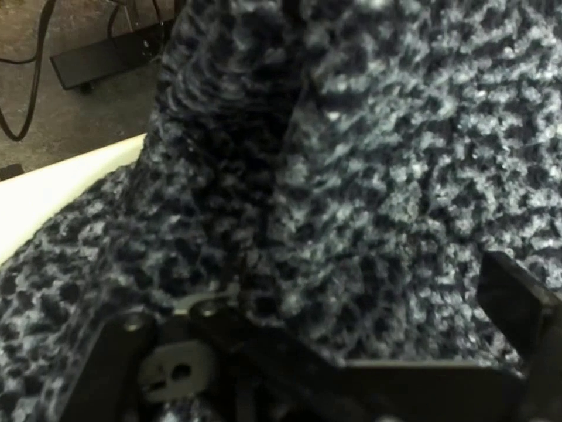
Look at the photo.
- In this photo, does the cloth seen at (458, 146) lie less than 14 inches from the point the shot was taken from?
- yep
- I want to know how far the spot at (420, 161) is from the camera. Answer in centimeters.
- 14.4 centimeters
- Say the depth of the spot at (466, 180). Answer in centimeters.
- 15.0 centimeters
